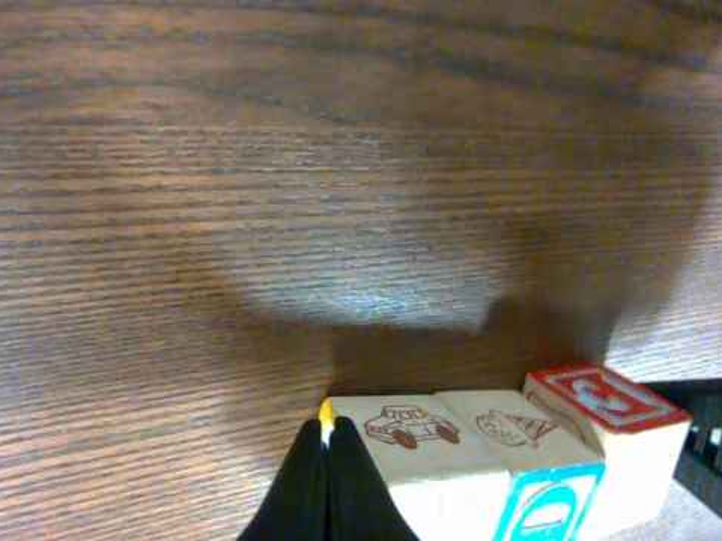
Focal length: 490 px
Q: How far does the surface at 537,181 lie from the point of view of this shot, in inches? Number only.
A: 4.7
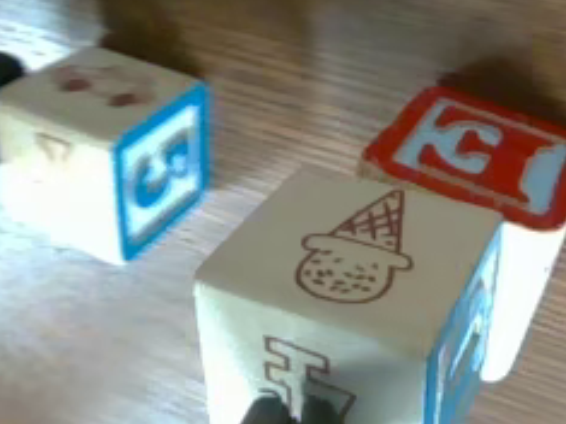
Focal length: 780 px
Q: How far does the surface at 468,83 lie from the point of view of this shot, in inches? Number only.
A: 5.1
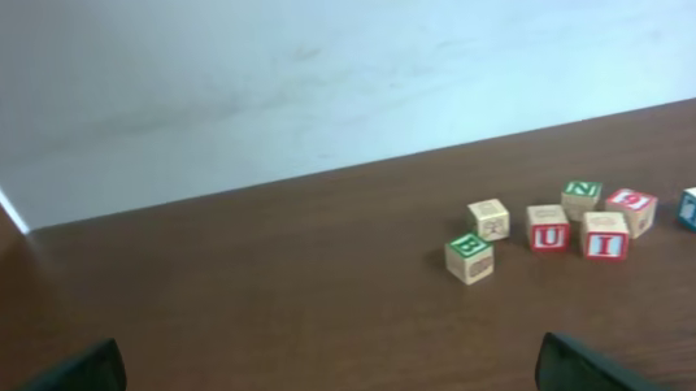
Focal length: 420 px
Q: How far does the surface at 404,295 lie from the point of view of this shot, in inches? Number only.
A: 15.0
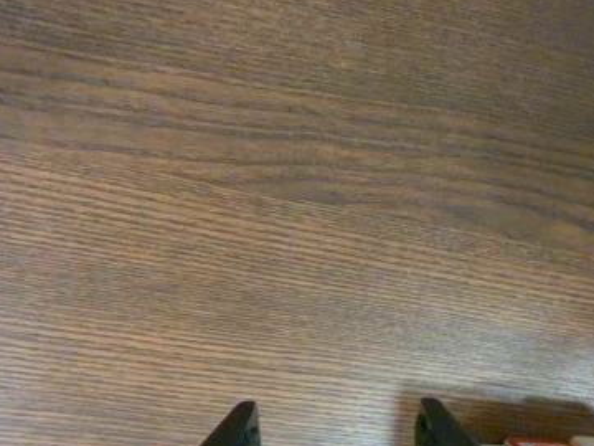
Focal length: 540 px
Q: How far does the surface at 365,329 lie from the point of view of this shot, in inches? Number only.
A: 7.8
